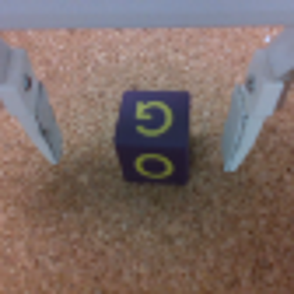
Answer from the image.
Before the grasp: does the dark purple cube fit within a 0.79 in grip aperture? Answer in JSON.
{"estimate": false}

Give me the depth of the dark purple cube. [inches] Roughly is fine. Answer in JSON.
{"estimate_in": 7}

